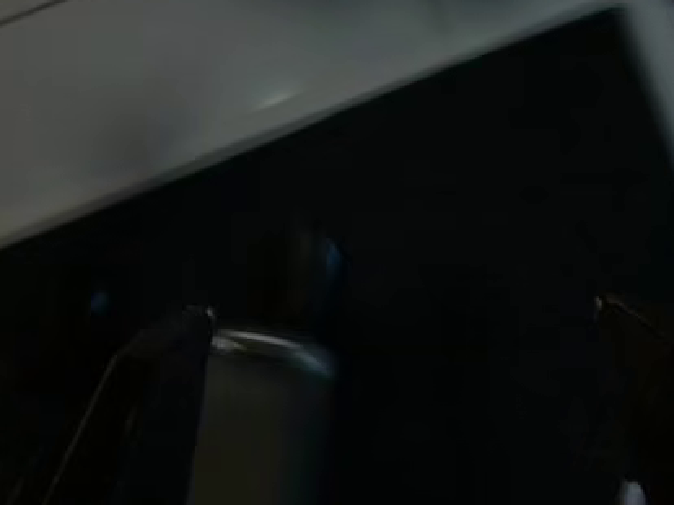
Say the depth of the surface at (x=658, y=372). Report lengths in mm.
approx. 88 millimeters

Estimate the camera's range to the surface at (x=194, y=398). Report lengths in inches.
approx. 4.0 inches

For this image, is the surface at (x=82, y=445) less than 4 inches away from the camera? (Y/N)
Y

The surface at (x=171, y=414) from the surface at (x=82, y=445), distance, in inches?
approx. 0.6 inches

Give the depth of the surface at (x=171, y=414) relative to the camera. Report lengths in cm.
approx. 8.8 centimeters

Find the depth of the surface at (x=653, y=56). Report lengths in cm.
approx. 58.7 centimeters

